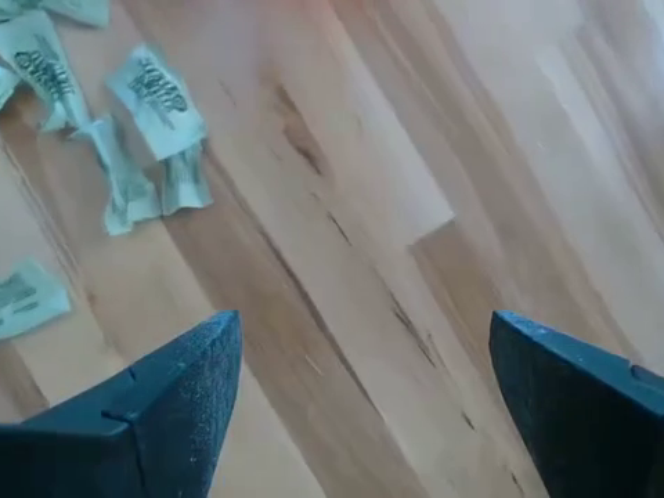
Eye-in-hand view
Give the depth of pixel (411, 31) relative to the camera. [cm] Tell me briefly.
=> The distance from the camera to pixel (411, 31) is 24.5 centimetres.
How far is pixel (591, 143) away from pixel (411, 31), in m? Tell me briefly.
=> The vector from pixel (591, 143) to pixel (411, 31) has a length of 0.119 metres.
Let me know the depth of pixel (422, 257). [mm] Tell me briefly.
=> Pixel (422, 257) lies at roughly 238 millimetres from the camera.
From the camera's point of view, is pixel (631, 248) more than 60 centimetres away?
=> No.
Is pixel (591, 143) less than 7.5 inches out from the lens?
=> No.
